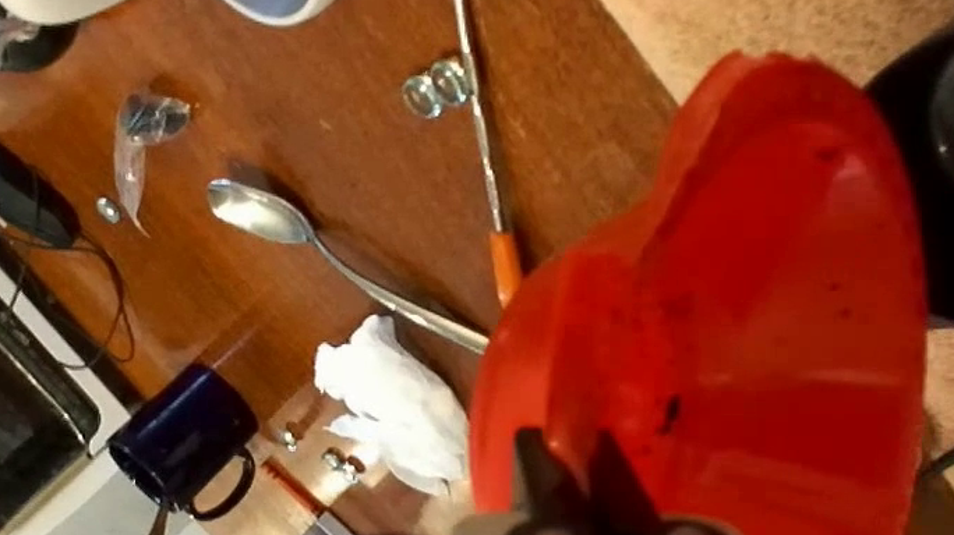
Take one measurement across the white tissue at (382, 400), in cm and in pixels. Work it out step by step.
True size: about 10.8 cm
Endpoints: (339, 347), (449, 482)
Size in the image = sqrt((449 - 339)^2 + (482 - 347)^2) = 174 px
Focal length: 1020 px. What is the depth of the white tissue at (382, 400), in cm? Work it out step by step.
Distance from the camera = focal length * true size / size in the image = 1020 * 10.8 / 174 = 63.3 cm
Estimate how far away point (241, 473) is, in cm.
90.5
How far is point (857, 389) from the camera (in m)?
0.21
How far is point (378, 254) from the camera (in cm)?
54.6
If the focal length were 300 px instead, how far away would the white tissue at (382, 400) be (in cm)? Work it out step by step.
Distance from the camera = focal length * true size / size in the image = 300 * 10.8 / 174 = 18.6 cm
